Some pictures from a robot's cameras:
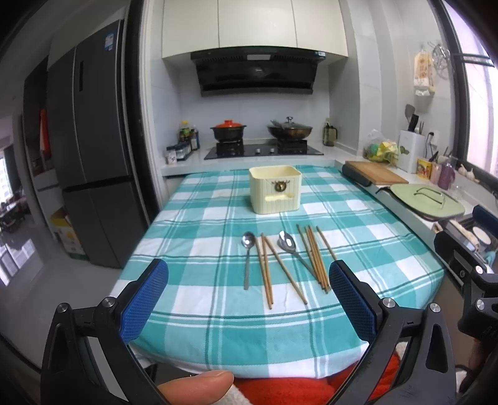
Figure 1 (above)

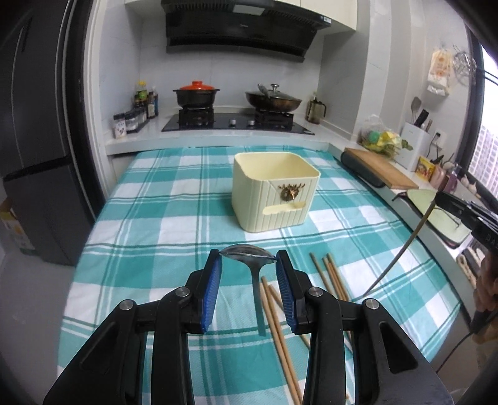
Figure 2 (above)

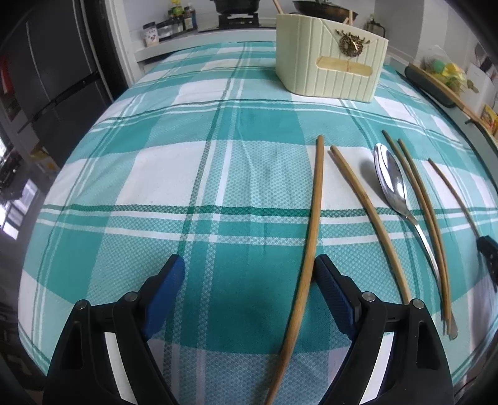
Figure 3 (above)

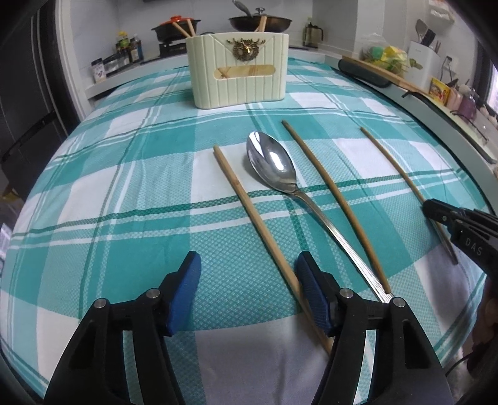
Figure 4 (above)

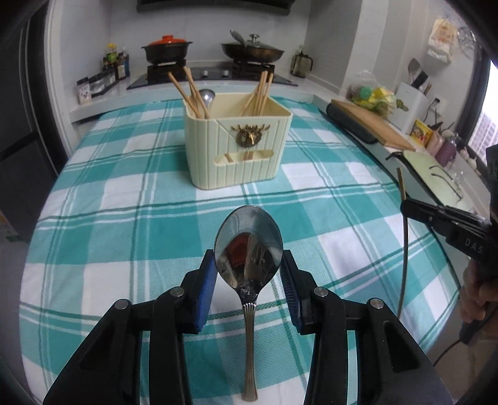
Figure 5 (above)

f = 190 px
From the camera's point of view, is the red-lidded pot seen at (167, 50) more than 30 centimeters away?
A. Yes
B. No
A
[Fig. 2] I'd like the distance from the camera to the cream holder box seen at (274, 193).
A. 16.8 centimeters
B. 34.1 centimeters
B
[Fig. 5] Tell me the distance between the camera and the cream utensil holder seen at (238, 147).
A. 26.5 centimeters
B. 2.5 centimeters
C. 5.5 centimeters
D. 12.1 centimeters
A
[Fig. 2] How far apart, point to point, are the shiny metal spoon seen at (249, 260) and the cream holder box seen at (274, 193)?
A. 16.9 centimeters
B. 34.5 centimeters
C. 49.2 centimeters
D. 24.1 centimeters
D
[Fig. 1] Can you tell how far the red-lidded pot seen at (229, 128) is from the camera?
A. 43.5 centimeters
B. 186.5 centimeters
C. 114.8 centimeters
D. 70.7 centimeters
C
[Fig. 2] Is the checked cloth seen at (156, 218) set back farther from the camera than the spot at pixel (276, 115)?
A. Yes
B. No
B
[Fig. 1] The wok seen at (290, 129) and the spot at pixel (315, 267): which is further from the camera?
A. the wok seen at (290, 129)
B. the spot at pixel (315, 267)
A
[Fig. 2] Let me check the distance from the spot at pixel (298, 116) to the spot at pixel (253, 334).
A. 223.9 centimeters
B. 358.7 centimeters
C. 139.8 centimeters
C
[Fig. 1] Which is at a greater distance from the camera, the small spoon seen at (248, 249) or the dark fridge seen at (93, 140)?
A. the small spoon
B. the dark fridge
B
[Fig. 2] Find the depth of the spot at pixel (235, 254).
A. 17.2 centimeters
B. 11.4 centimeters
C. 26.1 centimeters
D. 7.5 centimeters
B
